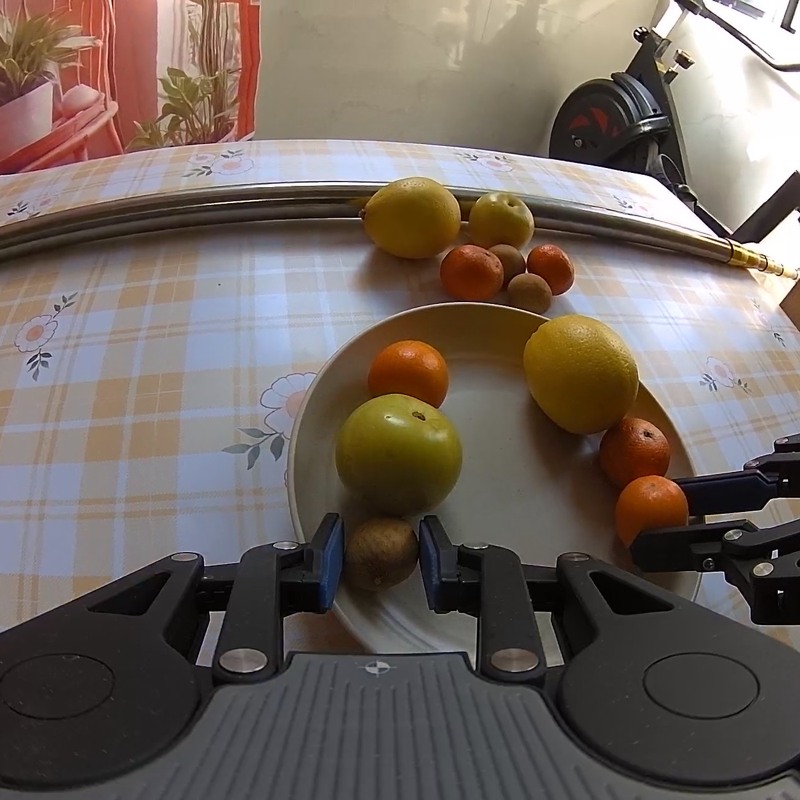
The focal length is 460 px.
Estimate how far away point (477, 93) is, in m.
1.187
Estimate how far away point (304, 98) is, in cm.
110.1
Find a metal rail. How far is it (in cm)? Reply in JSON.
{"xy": [141, 212], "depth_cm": 26.5}
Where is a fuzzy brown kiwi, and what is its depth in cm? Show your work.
Location: (380, 553)
Edges: (378, 591), (384, 518)
Apparent size = √((384 - 378)² + (591 - 518)²) = 73 px
True size ≈ 2.4 cm
Depth = focal length · true size / apparent size = 460 · 2.4 / 73 = 15.1 cm
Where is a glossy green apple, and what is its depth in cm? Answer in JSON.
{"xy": [397, 454], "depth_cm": 14.8}
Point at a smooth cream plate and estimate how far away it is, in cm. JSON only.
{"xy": [520, 492], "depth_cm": 20.4}
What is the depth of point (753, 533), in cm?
11.9
